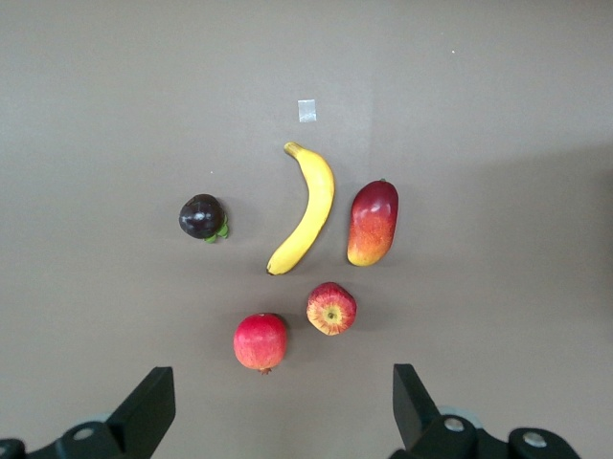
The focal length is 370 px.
Query: Judging by the image, how wide do you think the red apple at <332, 306> is? (Unit: millimeters) No need to be exact. Just the number.
Result: 70
